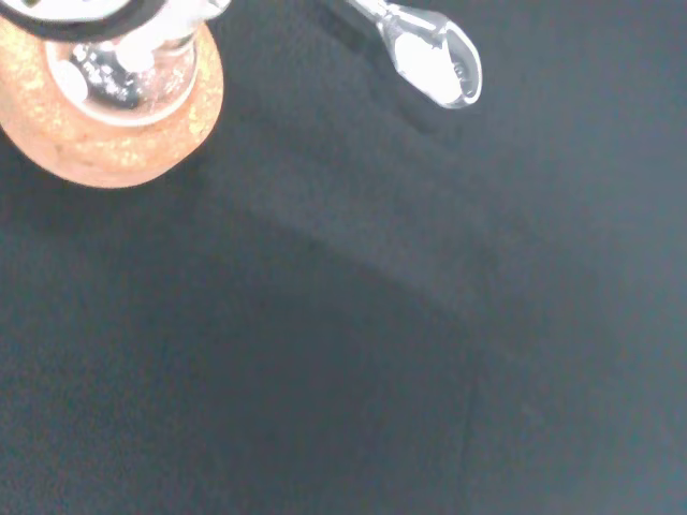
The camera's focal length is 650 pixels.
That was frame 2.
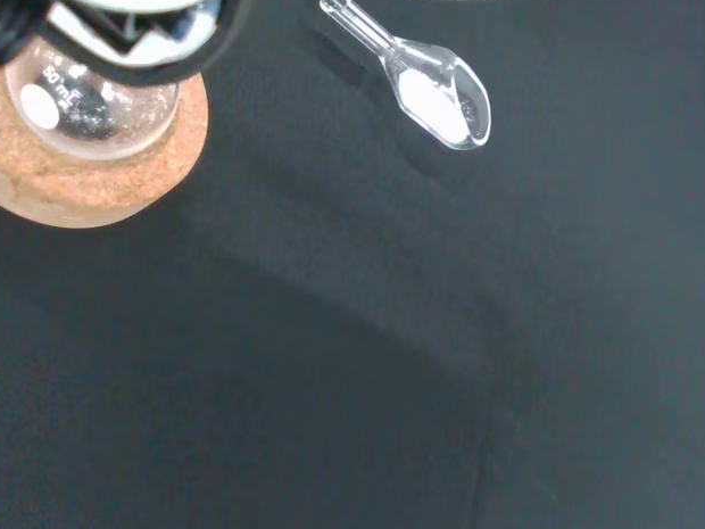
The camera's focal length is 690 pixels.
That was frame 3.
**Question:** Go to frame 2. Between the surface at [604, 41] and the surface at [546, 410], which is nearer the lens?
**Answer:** surface at [546, 410]

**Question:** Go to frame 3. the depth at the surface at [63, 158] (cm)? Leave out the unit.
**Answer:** 20.2

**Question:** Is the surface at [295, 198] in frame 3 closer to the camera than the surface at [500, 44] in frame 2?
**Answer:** Yes

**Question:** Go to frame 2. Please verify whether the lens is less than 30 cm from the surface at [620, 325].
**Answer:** No

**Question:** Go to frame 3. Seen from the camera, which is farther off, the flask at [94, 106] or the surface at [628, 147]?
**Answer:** surface at [628, 147]

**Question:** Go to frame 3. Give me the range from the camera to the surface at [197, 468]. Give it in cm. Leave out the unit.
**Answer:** 24.3

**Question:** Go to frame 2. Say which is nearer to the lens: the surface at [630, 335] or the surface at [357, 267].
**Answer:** surface at [357, 267]

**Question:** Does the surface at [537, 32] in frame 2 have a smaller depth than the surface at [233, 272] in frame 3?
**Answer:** No

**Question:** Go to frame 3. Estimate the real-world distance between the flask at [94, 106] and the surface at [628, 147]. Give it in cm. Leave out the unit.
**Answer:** 36.9

